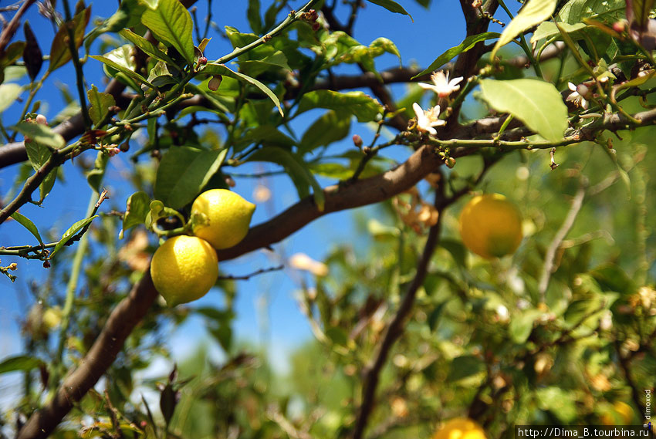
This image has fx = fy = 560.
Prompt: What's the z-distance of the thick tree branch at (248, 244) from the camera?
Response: roughly 58.8cm

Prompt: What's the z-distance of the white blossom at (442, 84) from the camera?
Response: roughly 48.6cm

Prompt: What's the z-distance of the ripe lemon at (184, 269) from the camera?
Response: roughly 49.3cm

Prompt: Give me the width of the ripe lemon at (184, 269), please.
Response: roughly 5.8cm

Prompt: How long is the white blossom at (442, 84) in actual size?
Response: roughly 3.4cm

